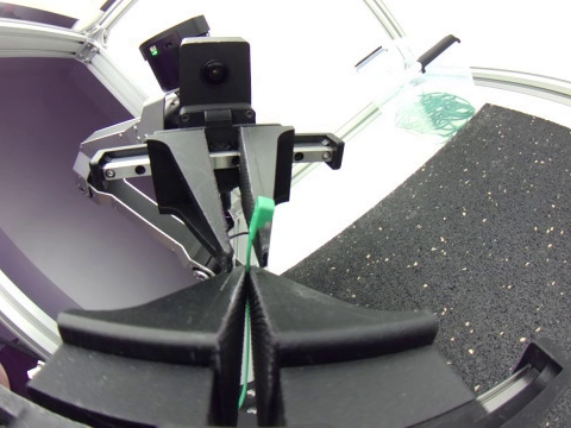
Prompt: Let me know the depth of the point at (x=236, y=228).
Options: 1.779 m | 1.171 m | 0.771 m | 2.701 m
Response: 0.771 m

Prompt: Let me know the depth of the point at (x=456, y=256).
Options: 0.177 m | 0.292 m | 0.107 m
Response: 0.292 m

Prompt: Let me know the depth of the point at (x=273, y=90).
Options: 1.365 m | 0.719 m
Response: 0.719 m

Prompt: Let me know the depth of the point at (x=85, y=106).
Options: 15.675 m | 7.845 m | 3.926 m | 1.965 m
Response: 1.965 m

Prompt: Let me know the depth of the point at (x=337, y=130).
Options: 0.374 m | 3.419 m | 0.782 m | 1.635 m
Response: 0.782 m

Prompt: Let me know the depth of the point at (x=356, y=131).
Options: 1.423 m | 0.764 m | 4.940 m | 2.652 m
Response: 0.764 m

Prompt: Give me the depth of the point at (x=220, y=175).
Options: 0.374 m | 0.079 m | 0.172 m | 0.816 m
Response: 0.172 m

Prompt: Quick check: how far is the point at (x=273, y=90) from the point at (x=220, y=175)?
Options: 1.329 m | 0.638 m
Response: 0.638 m

